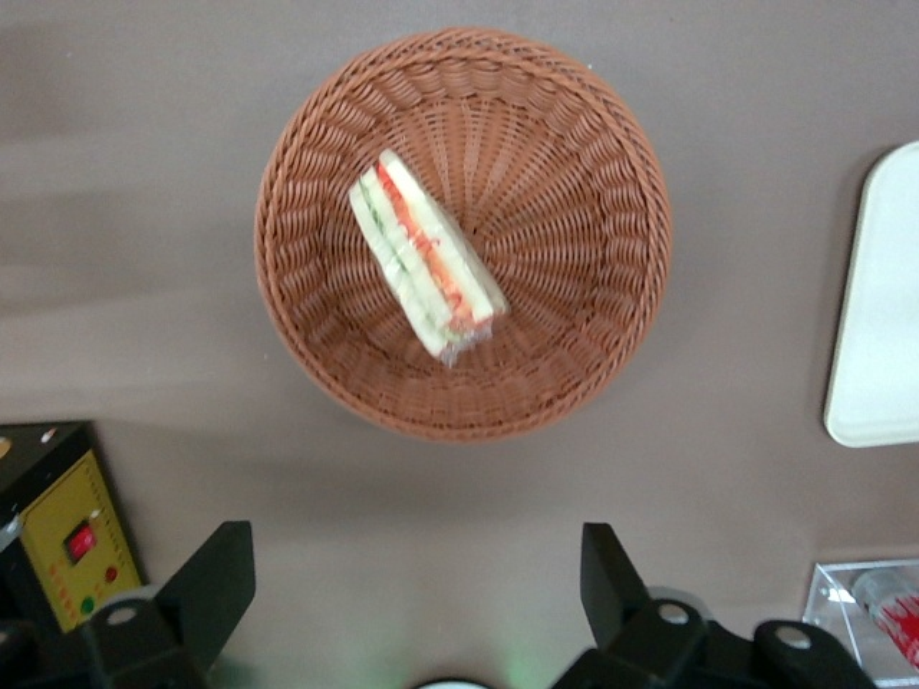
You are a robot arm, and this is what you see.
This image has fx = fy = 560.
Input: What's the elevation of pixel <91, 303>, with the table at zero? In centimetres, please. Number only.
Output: 0.0
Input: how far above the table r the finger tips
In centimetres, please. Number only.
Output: 31.1
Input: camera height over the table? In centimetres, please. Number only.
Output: 44.1
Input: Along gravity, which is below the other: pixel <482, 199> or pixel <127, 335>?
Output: pixel <127, 335>
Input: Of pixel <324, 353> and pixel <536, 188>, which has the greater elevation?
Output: pixel <324, 353>
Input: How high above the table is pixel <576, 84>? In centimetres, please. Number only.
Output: 5.9
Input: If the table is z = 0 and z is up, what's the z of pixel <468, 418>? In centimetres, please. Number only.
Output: 4.4
